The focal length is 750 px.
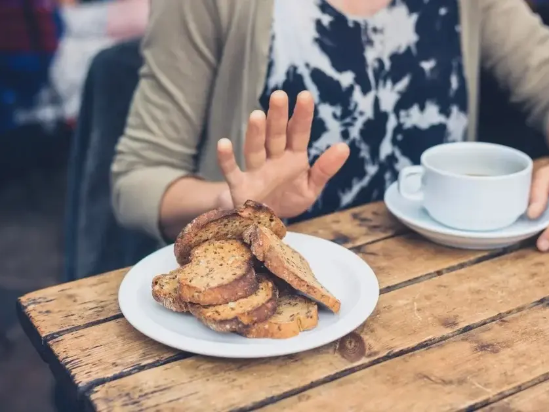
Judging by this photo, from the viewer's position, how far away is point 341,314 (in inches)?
30.1

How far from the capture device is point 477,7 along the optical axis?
1.33m

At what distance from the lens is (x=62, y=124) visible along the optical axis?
334 centimetres

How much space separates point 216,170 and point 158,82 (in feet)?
0.60

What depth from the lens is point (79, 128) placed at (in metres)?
1.58

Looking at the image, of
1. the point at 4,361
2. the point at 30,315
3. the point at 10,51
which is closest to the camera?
the point at 30,315

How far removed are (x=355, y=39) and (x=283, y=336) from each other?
0.68 m

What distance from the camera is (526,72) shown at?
1390mm

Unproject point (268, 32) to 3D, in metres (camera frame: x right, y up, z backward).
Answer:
(-0.01, 0.28, -1.19)

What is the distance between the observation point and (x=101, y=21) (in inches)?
138

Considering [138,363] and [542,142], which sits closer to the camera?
[138,363]

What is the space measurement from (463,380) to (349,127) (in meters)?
0.68

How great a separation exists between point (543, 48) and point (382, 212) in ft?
1.78

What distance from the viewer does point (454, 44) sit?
133cm

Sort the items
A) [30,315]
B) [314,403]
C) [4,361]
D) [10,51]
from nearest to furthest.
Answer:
[314,403]
[30,315]
[4,361]
[10,51]

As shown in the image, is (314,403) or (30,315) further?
(30,315)

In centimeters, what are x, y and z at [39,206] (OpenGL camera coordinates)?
(-100, 0, -318)

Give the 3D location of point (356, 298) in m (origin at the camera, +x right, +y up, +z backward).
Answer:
(0.09, -0.10, -0.78)

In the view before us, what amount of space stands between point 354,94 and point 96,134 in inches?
22.2

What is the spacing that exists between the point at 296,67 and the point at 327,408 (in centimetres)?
71

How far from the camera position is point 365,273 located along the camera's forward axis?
2.73 ft

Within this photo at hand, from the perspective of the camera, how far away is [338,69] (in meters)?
1.25

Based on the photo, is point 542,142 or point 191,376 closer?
point 191,376
